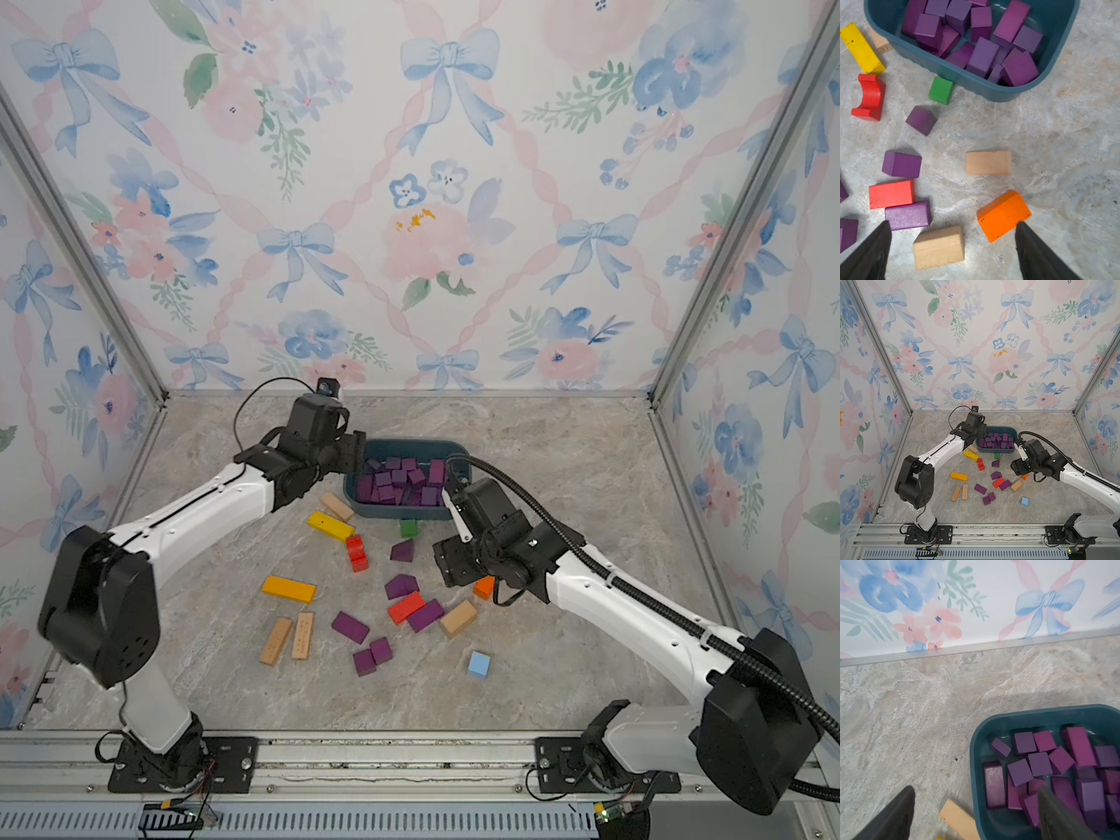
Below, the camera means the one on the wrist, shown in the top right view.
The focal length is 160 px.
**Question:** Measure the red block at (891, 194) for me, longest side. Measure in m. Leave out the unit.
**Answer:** 0.064

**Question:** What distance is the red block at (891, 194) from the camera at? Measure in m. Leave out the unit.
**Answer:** 0.221

